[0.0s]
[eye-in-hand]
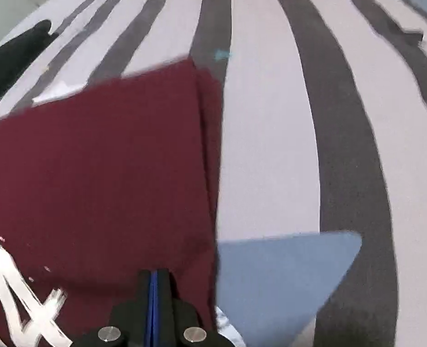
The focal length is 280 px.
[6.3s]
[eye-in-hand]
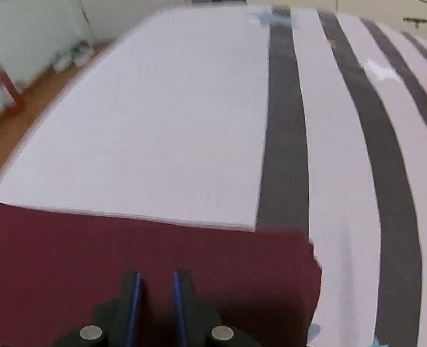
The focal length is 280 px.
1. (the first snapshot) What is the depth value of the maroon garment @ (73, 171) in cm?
Approximately 14.6cm.
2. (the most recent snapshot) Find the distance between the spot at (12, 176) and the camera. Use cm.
Approximately 23.0cm.
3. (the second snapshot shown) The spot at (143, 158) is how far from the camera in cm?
Approximately 22.8cm.
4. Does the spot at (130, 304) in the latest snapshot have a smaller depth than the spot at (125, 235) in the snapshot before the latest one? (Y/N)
Y.
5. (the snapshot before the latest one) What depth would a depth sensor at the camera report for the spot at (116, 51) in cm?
Approximately 27.3cm.
